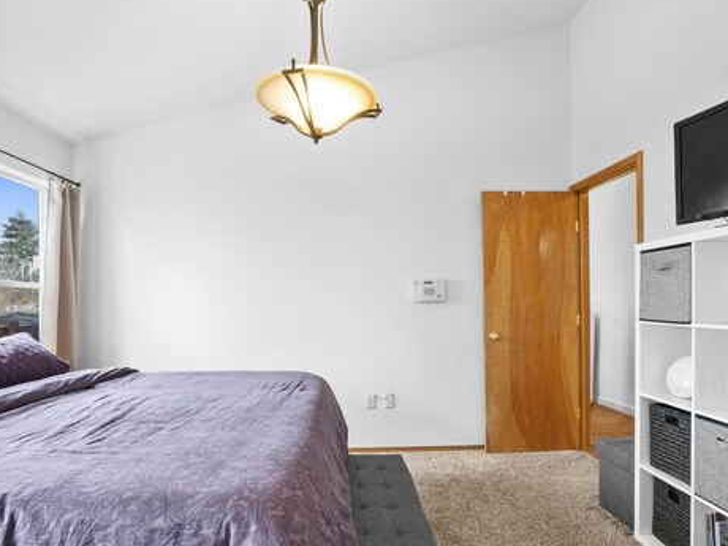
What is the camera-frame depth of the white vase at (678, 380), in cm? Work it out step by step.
Edges: (683, 356), (683, 399)
Physical span across the line of sight ≈ 19.1 cm
Span in the image = 399 − 356 = 43 px
Focal length ≈ 470 px
Distance from the camera = focal length × physical span / span in the image = 470 × 19.1 / 43 = 208.8 cm
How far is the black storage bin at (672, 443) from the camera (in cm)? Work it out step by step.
Edges: (670, 405), (670, 475)
Physical span across the line of sight ≈ 31.2 cm
Span in the image = 475 − 405 = 70 px
Distance from the camera = focal length × physical span / span in the image = 470 × 31.2 / 70 = 209.5 cm
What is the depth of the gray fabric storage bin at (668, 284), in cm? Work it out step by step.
Edges: (666, 247), (666, 323)
Physical span across the line of sight ≈ 33.8 cm
Span in the image = 323 − 247 = 76 px
Distance from the camera = focal length × physical span / span in the image = 470 × 33.8 / 76 = 209.0 cm
